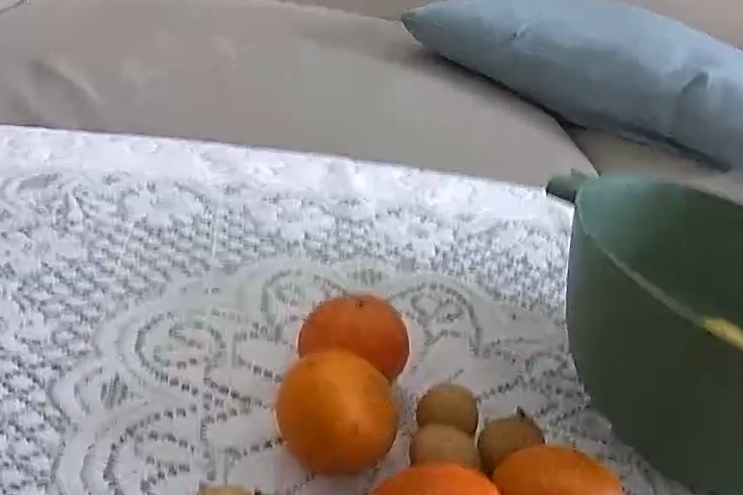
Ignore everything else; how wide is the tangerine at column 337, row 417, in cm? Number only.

4.2

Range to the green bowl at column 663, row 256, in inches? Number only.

15.3

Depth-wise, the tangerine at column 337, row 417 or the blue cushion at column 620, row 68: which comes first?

tangerine

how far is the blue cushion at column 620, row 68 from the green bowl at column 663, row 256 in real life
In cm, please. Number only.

41.7

